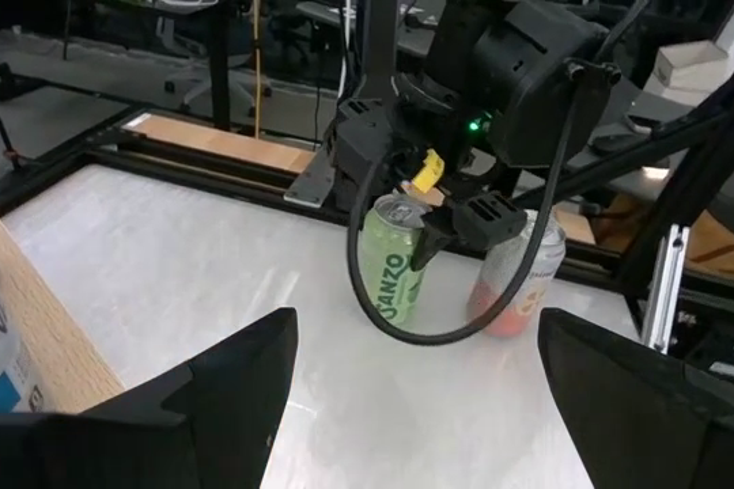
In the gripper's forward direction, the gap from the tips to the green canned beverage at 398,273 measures 287 millimetres.
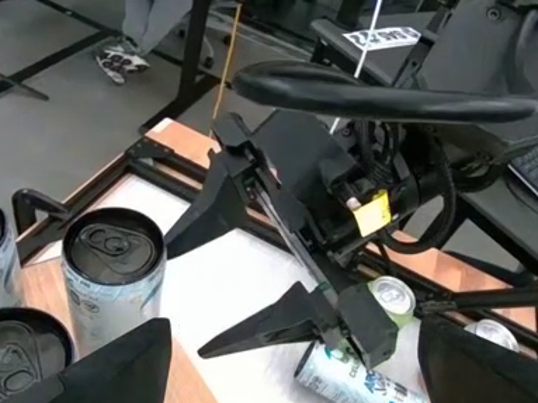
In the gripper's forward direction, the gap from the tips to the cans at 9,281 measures 125 millimetres.
